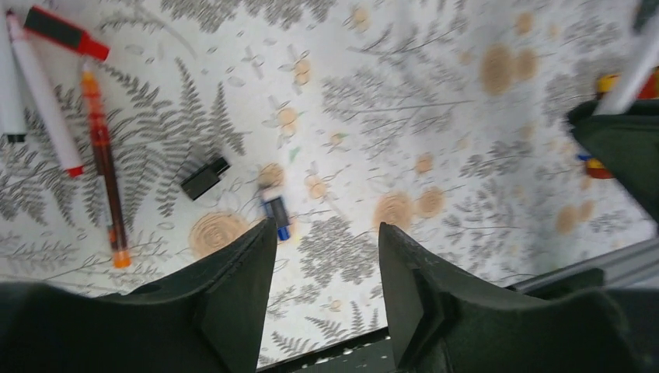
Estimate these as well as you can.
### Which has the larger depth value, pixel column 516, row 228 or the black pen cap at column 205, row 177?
pixel column 516, row 228

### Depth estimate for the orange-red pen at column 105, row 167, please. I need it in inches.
7.6 inches

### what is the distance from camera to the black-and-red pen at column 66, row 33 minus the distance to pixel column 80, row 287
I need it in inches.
-1.3 inches

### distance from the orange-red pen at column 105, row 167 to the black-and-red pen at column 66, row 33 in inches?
2.8 inches

